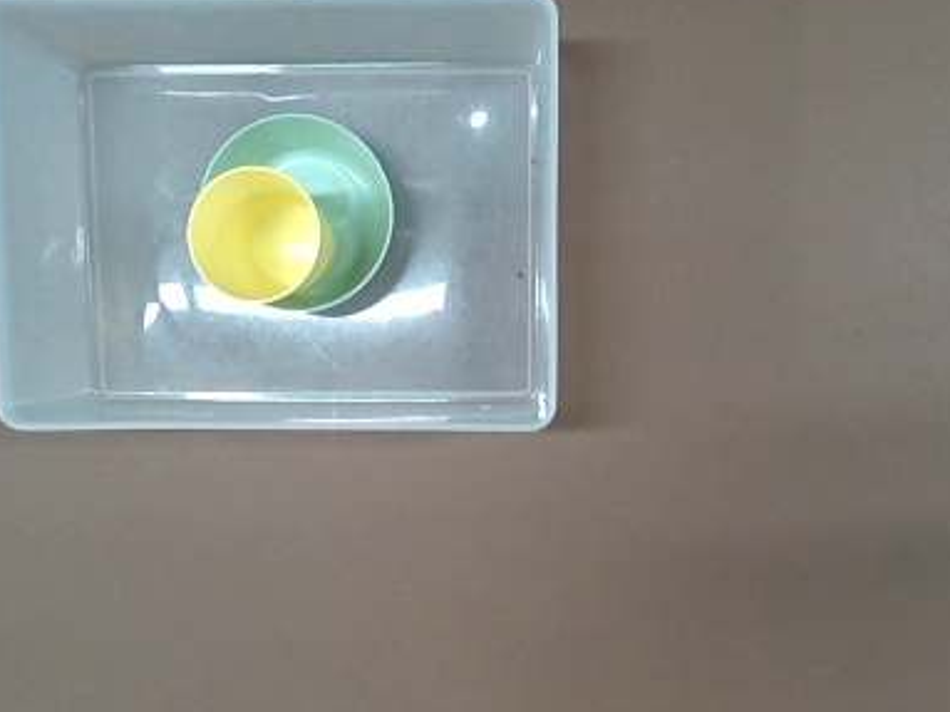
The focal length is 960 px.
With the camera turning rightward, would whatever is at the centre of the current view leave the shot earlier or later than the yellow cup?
Later.
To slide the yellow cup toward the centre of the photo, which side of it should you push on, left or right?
Left.
